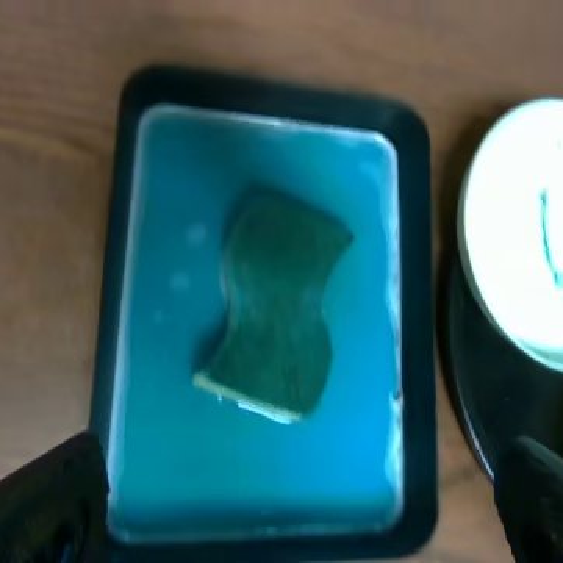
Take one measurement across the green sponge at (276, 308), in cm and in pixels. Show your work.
Real span ≈ 12.3 cm
Edges: (253, 409), (301, 204)
Apparent span = sqrt((301 - 253)^2 + (409 - 204)^2) = 211 px
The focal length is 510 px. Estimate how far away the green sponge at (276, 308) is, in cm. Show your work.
Depth = focal length * real span / apparent span = 510 * 12.3 / 211 = 29.7 cm
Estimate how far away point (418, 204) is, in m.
0.339
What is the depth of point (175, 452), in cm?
28.7
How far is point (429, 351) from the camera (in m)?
0.322
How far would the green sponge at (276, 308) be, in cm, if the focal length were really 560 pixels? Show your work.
Depth = focal length * real span / apparent span = 560 * 12.3 / 211 = 32.6 cm
